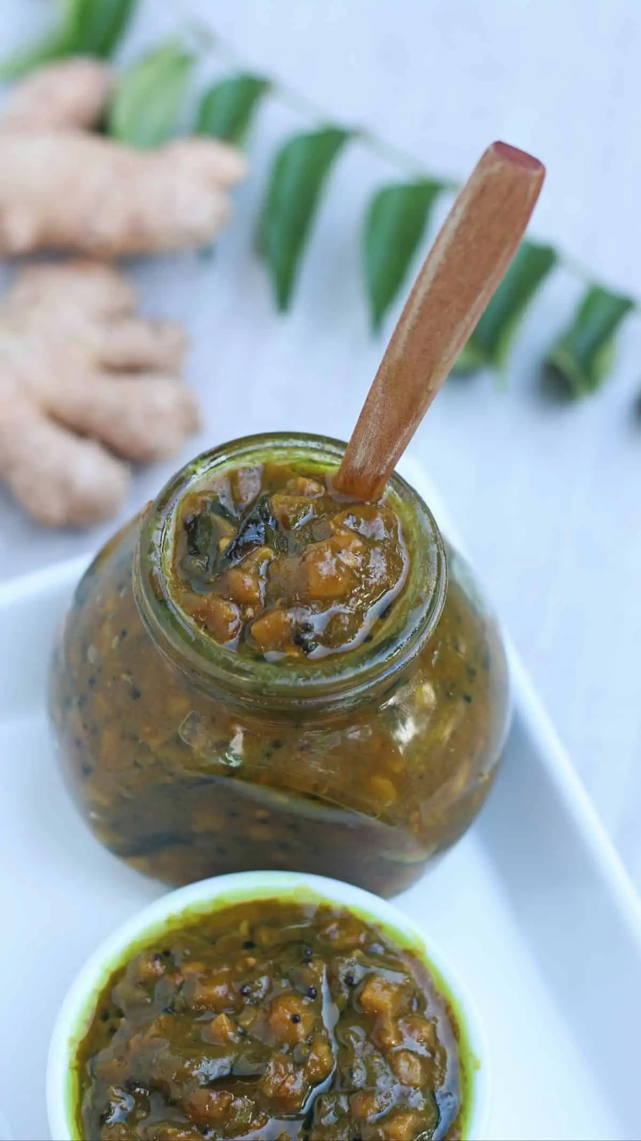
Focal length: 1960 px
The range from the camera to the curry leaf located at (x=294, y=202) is 51.5 cm.
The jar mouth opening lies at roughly 32.4 cm from the camera.
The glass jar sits 33.6 cm from the camera.
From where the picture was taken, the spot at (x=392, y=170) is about 55.8 cm away.
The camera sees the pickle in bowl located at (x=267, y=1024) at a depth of 34.2 cm.
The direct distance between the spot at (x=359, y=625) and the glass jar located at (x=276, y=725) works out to 2.3 cm.
